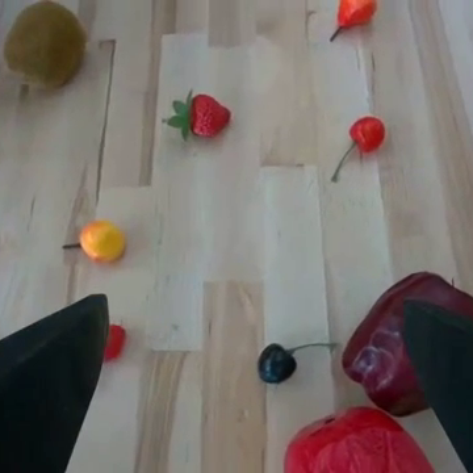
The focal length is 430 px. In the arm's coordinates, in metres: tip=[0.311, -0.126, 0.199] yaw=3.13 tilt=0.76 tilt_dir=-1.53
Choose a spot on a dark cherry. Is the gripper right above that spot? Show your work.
Dark cherry: pixel (276, 364)
Spot straight below the gripper: (250, 382)
Error right in the picture: about 0.017 m
Error up in the picture: about 0.008 m
Picture right, in the arm's axes = (cos(yaw), sin(yaw)) = (cos(3.13), sin(3.13)) = (-1.000, 0.012)
Picture up, in the arm's axes = (-sin(yaw), cos(yaw)) = (-0.012, -1.000)
Move = error right * picture right + error up * picture up = 0.017 * (-1.000, 0.012) + 0.008 * (-0.012, -1.000) = (-0.017, -0.008) m
New position = tip + move = (0.311, -0.126) + (-0.017, -0.008) = (0.294, -0.134) m
Length of the move = sqrt((-0.017)^2 + (-0.008)^2) = 0.019 m
Lined up (within 0.02 m)? 0.019 < 0.02, so yes
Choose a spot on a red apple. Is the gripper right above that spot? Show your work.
Red apple: pixel (359, 444)
Spot straight below the gripper: (250, 382)
Error right in the picture: about 0.052 m
Error up in the picture: about -0.036 m
Picture right, in the arm's axes = (cos(yaw), sin(yaw)) = (cos(3.13), sin(3.13)) = (-1.000, 0.012)
Picture up, in the arm's axes = (-sin(yaw), cos(yaw)) = (-0.012, -1.000)
Move = error right * picture right + error up * picture up = 0.052 * (-1.000, 0.012) + (-0.036) * (-0.012, -1.000) = (-0.052, 0.037) m
New position = tip + move = (0.311, -0.126) + (-0.052, 0.037) = (0.259, -0.089) m
Length of the move = sqrt((-0.052)^2 + 0.037^2) = 0.064 m
Lined up (within 0.02 m)? 0.064 >= 0.02, so no
